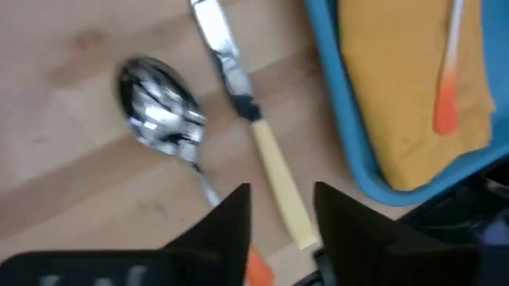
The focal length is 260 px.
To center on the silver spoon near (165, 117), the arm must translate left.
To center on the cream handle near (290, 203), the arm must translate right.
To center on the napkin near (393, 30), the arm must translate right.
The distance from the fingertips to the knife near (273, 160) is 7.7 centimeters.
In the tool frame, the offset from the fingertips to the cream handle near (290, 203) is 1.6 centimeters to the right, 5.7 centimeters down and 7.9 centimeters forward.
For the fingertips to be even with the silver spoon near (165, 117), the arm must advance 5.4 centimeters.
